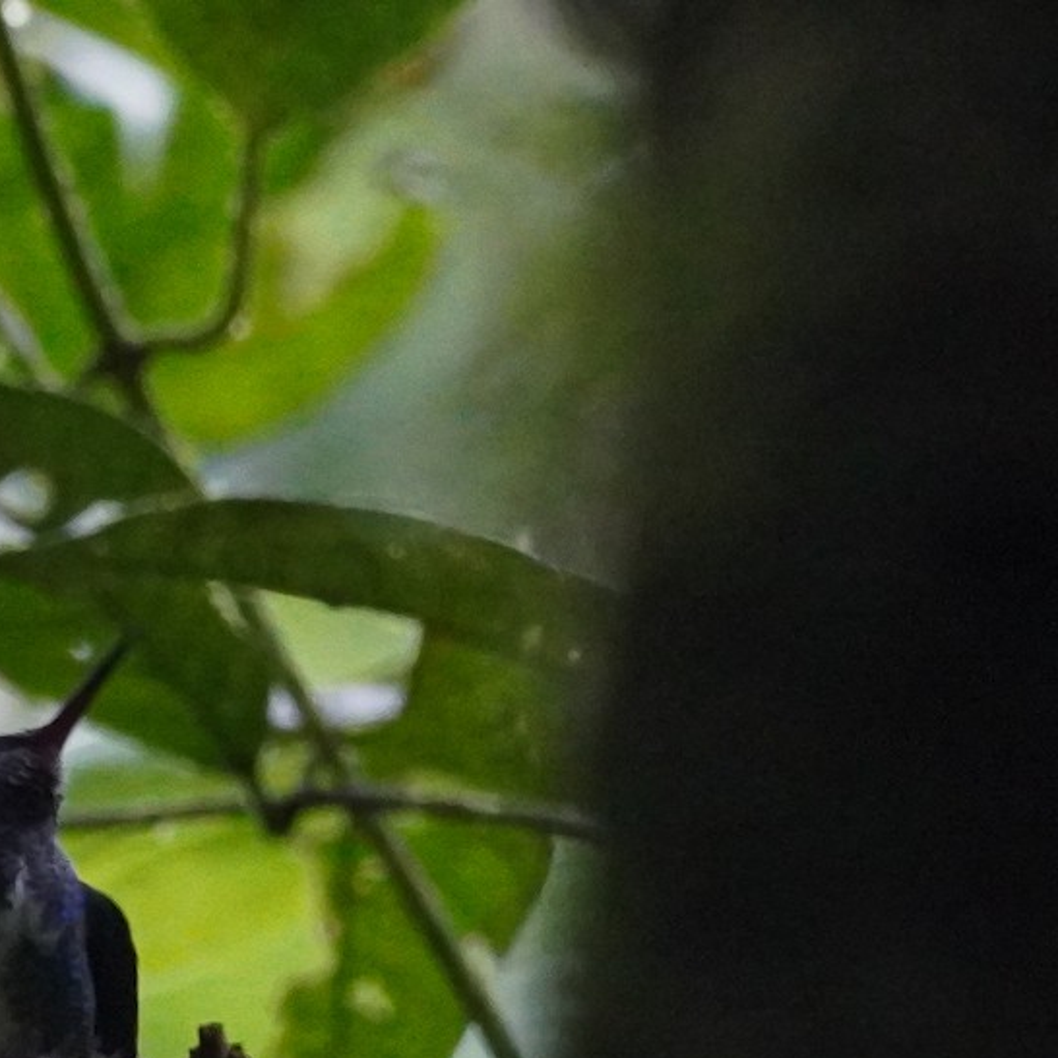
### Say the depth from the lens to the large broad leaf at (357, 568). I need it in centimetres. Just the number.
52.8

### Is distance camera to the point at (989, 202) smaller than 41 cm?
yes

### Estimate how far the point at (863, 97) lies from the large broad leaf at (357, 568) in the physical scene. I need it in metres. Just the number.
0.236

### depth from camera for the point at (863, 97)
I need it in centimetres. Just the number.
29.5

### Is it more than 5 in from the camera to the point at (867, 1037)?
yes

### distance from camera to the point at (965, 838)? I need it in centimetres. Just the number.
28.7

